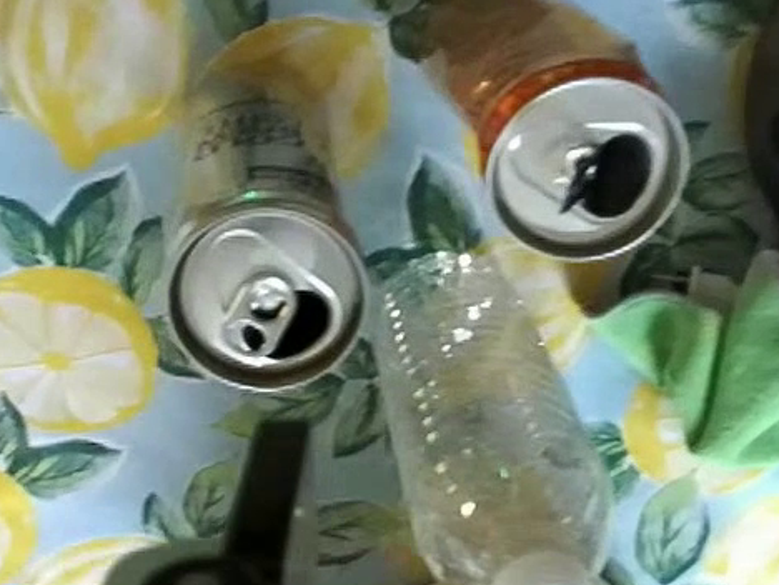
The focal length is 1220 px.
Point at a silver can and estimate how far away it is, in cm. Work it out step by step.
Location: (267, 284)
Opposite edges: (181, 231), (356, 247)
Size in the image = √((356 − 181)² + (247 − 231)²) = 176 px
Actual size ≈ 4.6 cm
Depth = focal length × actual size ÷ size in the image = 1220 × 4.6 ÷ 176 = 31.9 cm
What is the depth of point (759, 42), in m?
0.470
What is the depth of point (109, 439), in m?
0.511
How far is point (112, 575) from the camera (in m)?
0.539
